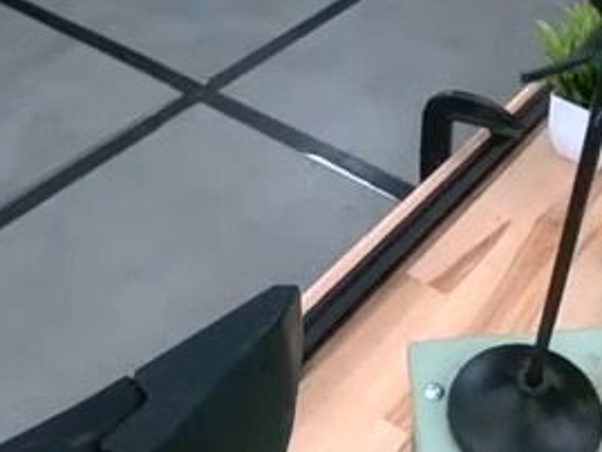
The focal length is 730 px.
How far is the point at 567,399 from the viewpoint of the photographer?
0.311 meters

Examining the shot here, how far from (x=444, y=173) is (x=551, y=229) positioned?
112 millimetres

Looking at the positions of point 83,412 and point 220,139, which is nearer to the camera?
point 83,412

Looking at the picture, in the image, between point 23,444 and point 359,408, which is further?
point 359,408

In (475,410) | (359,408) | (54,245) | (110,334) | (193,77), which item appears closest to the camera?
(475,410)

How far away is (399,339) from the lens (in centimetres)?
56.9

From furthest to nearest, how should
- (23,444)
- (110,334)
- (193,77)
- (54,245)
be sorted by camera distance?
(193,77)
(54,245)
(110,334)
(23,444)

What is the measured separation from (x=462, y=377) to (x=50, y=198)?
6.475 feet

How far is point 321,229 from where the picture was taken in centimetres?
193.1

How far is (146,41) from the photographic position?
9.044ft

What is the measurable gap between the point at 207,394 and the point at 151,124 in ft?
7.748

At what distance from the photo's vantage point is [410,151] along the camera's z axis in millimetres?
2133

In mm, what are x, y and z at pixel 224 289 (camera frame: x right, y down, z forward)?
(-177, 154, 1818)

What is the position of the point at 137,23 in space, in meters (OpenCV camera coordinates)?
(-0.614, -0.778, 2.866)

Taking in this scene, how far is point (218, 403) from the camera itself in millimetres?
75

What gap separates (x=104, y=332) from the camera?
1.764 meters

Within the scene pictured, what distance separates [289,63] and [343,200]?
75.4 cm

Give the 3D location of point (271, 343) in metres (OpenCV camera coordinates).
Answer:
(-0.003, 0.014, 0.091)

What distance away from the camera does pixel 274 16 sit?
9.291 feet

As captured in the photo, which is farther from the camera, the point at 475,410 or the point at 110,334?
the point at 110,334

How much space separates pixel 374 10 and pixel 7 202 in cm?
149.3

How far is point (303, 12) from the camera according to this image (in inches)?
111.40

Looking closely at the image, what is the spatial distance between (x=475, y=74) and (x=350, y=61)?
17.42 inches
